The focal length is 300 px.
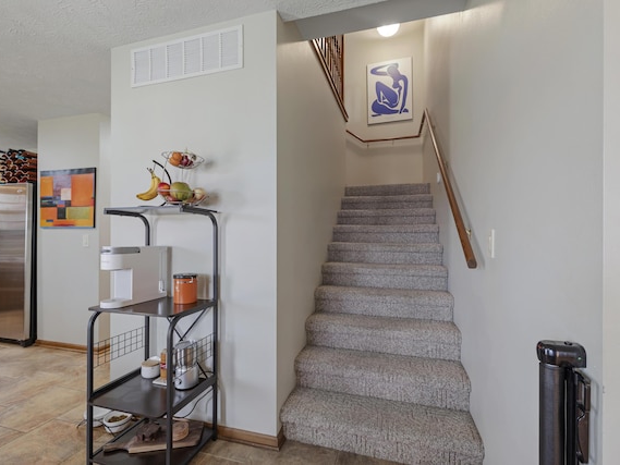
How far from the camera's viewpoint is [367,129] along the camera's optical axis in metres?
4.77

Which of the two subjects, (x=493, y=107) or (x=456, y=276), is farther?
(x=456, y=276)

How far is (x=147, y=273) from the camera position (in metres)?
1.72

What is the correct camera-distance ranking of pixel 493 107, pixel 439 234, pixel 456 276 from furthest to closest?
pixel 439 234
pixel 456 276
pixel 493 107

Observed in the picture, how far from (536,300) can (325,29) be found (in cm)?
205

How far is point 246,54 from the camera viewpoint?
5.67ft

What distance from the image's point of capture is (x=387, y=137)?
15.3ft

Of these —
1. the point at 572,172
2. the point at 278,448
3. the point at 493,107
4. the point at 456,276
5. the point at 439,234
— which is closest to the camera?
the point at 572,172

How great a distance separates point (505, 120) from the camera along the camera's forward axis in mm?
1133

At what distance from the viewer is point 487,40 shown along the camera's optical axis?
1330 mm

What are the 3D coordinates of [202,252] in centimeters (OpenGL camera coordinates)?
(-66, -12, -184)

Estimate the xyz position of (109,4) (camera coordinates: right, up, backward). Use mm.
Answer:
(-1067, 1214, -1611)

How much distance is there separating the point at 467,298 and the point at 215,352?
1.50 meters

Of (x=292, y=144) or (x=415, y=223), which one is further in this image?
(x=415, y=223)

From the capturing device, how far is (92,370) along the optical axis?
1500 mm

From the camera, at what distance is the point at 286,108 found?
71.7 inches

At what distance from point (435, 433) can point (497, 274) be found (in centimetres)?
90

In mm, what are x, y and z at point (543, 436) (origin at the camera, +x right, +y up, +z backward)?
(490, -427, -619)

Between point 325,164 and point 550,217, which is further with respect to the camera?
point 325,164

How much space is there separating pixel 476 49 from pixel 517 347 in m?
1.42

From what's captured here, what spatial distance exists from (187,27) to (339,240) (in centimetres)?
214

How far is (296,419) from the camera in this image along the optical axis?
1687 millimetres

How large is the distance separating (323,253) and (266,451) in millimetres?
1541
